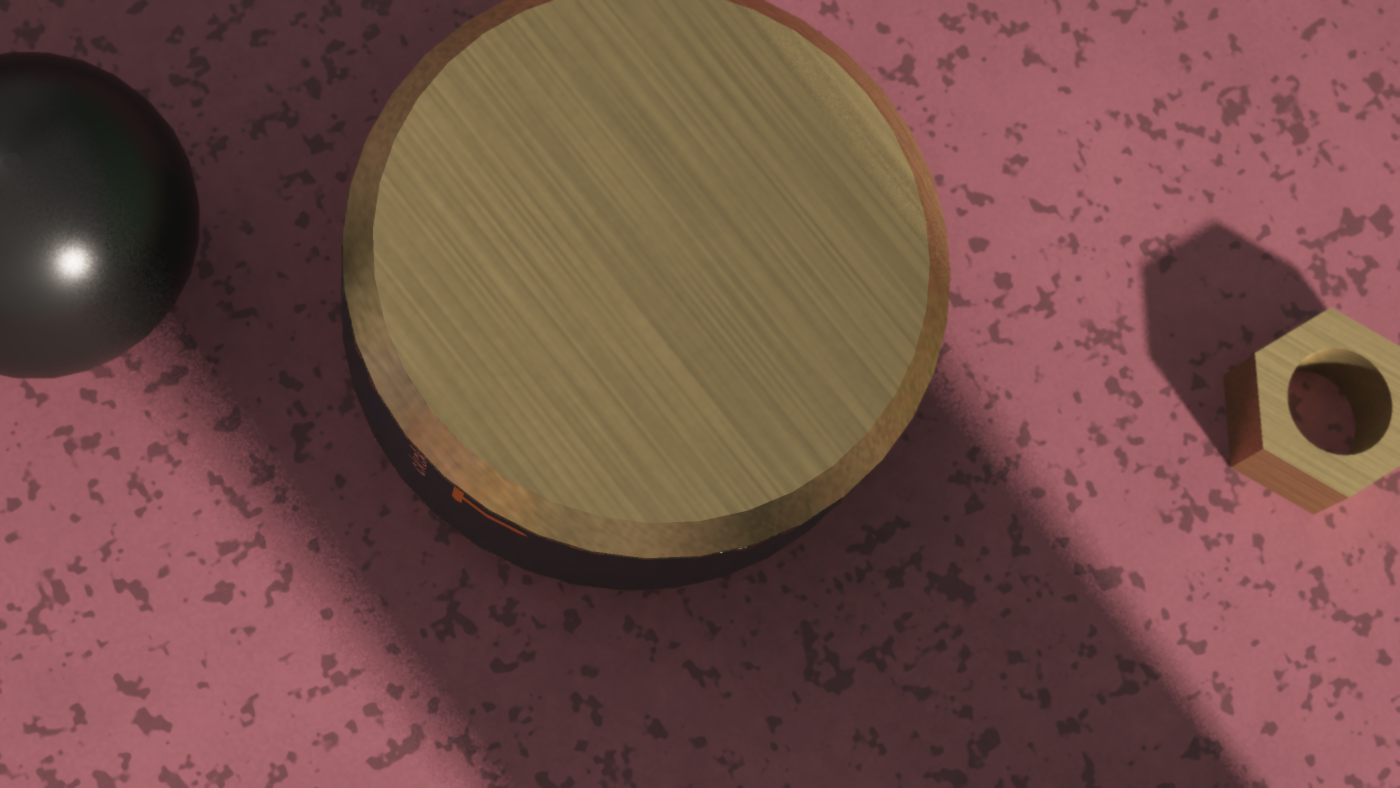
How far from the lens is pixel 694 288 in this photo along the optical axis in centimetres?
32.2

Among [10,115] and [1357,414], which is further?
[1357,414]

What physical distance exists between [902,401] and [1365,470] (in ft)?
0.26

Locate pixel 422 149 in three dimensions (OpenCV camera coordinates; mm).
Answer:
(-38, -33, 321)

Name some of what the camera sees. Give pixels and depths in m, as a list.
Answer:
- nut (1274, 430): 0.353 m

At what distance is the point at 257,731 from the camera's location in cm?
33.3

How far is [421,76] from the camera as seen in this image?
32.6cm

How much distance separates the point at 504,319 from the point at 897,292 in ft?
0.18

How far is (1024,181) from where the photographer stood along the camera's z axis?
372 millimetres

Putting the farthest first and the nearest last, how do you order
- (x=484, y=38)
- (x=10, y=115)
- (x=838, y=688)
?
(x=838, y=688) > (x=484, y=38) > (x=10, y=115)

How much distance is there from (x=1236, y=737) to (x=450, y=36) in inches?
6.14

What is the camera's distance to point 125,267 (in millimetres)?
310

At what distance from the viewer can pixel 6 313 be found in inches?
12.05

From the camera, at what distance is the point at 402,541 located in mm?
343

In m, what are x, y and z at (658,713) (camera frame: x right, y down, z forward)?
(-0.006, 0.046, 0.342)

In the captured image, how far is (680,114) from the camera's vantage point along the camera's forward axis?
12.91 inches

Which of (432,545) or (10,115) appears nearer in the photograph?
(10,115)

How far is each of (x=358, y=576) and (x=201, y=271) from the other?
51mm
